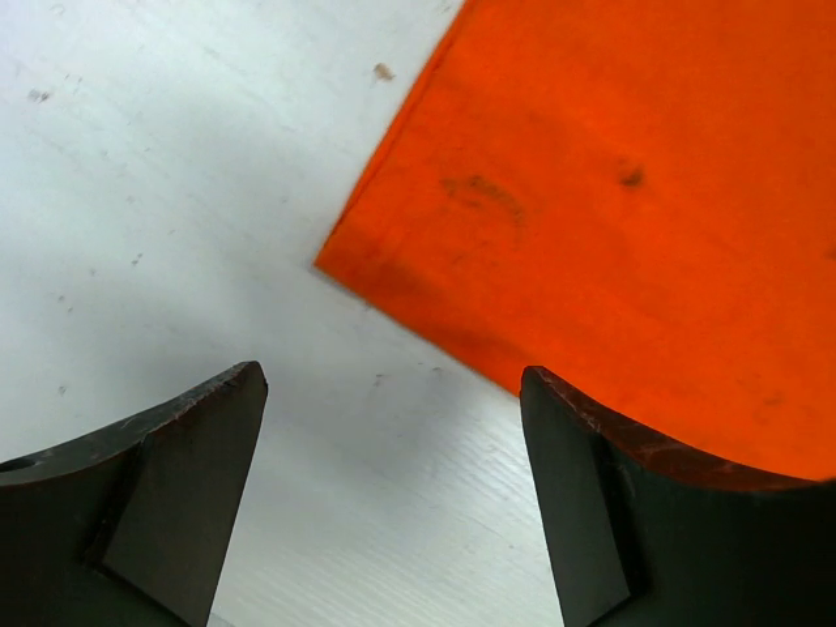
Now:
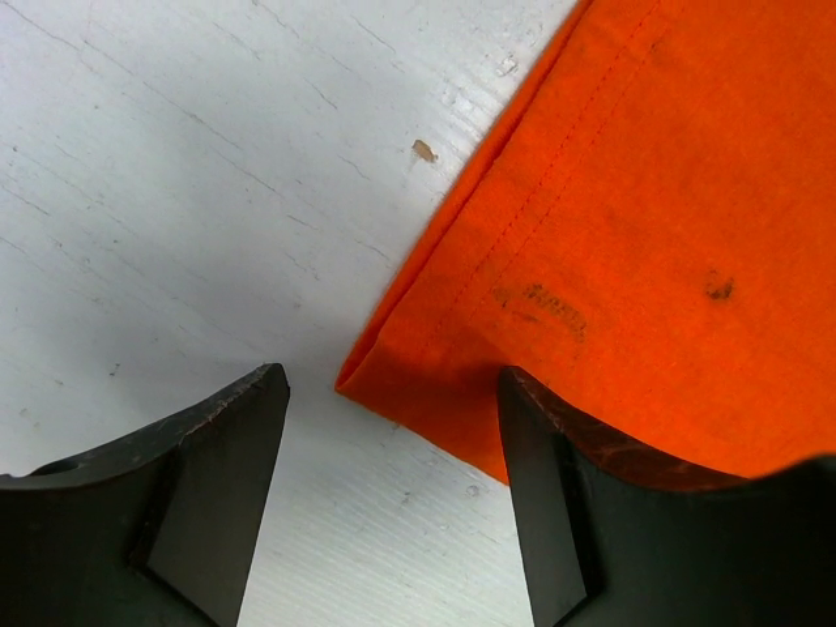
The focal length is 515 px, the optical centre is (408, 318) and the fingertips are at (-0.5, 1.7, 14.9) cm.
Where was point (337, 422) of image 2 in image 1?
[317, 304]
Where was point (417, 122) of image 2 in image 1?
[378, 49]
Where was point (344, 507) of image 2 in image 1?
[322, 392]
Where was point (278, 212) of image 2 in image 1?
[271, 124]
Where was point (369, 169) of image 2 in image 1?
[341, 87]
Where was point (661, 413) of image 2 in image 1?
[596, 292]
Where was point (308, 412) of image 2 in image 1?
[292, 294]
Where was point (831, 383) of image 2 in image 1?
[742, 261]
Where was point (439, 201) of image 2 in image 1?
[396, 110]
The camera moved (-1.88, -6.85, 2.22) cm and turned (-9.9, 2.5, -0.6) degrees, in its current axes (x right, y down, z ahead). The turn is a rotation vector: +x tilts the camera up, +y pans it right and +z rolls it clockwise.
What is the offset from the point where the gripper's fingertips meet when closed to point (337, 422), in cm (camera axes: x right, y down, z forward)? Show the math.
In image 1: (317, 304)
Lens distortion: small
Without the rotation = (317, 304) rotated by (9.9, -2.5, 0.6) degrees = (292, 212)
Disparity in y = 212 - 422 = -210 px
Pixels from centre = 212 - 318 = -106 px
Depth = (focal length * move down - pixels from centre * move ahead) / disparity = (515 * (-6.85) - (-106) * 2.22) / (-210) = (-3527.75 - (-235.32)) / (-210) = -3292.43 / (-210) = 15.7 cm
Right of the camera = (x - centre x) * depth / focal length = (337 - 408) * 15.7 / 515 = -2.2 cm
Down from the camera = (y - centre y) * depth / focal length = (422 - 318) * 15.7 / 515 = 3.2 cm
From the fingertips = (right, down, depth) - fingertips = (-2.2, 3.2, 15.7) - (-0.5, 1.7, 14.9) = (-1.7, 1.5, 0.8) cm
If I closed now, would that point be between the fingertips? maybe
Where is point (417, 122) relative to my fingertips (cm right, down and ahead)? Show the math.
In image 1: (378, 49)
Lens distortion: small
Without the rotation = (378, 49) rotated by (9.9, -2.5, 0.6) degrees = (354, -79)
Disparity in y = -79 - 122 = -201 px
Pixels from centre = -79 - 318 = -397 px
Depth = (focal length * move down - pixels from centre * move ahead) / disparity = (515 * (-6.85) - (-397) * 2.22) / (-201) = (-3527.75 - (-881.34)) / (-201) = -2646.41 / (-201) = 13.2 cm
Right of the camera = (x - centre x) * depth / focal length = (417 - 408) * 13.2 / 515 = 0.2 cm
Down from the camera = (y - centre y) * depth / focal length = (122 - 318) * 13.2 / 515 = -5.0 cm
From the fingertips = (right, down, depth) - fingertips = (0.2, -5.0, 13.2) - (-0.5, 1.7, 14.9) = (0.7, -6.7, -1.7) cm
If I closed now, would that point be between the fingertips? no
